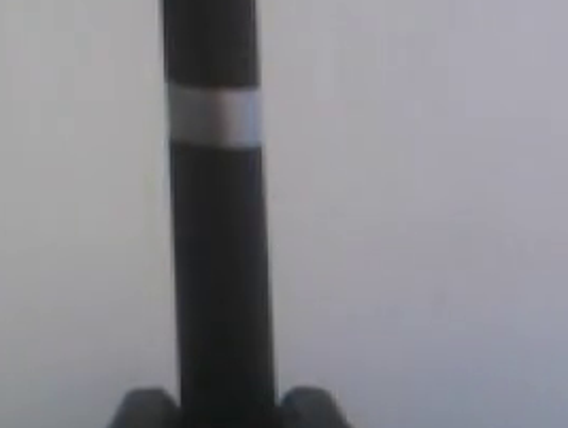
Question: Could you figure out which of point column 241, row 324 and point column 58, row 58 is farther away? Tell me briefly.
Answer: Point column 58, row 58 is farther.

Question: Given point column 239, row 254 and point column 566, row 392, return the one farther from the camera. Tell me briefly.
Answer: Point column 566, row 392 is the more distant one.

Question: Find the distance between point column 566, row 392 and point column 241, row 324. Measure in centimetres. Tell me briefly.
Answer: Estimated: 57.8 cm.

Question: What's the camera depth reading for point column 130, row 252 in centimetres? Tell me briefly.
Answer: The camera is 59.2 cm from point column 130, row 252.

